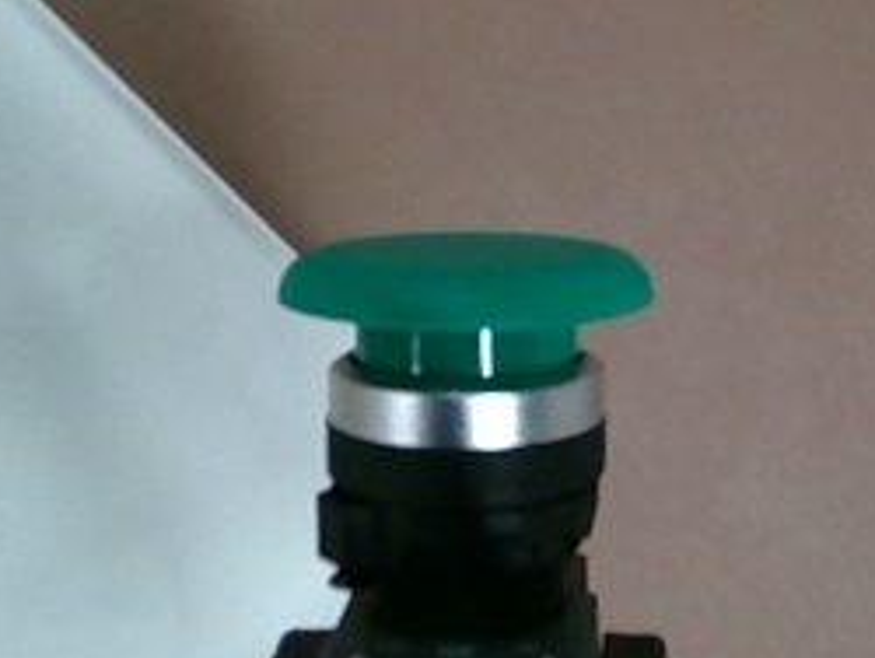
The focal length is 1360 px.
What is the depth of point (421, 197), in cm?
41.6
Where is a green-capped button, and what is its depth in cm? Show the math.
Pixel: (456, 309)
Endpoints: (295, 309), (638, 309)
Apparent size = 638 − 295 = 343 px
Actual size ≈ 3.5 cm
Depth = focal length × actual size ÷ apparent size = 1360 × 3.5 ÷ 343 = 13.9 cm
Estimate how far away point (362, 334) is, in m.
0.14
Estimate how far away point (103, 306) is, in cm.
33.4
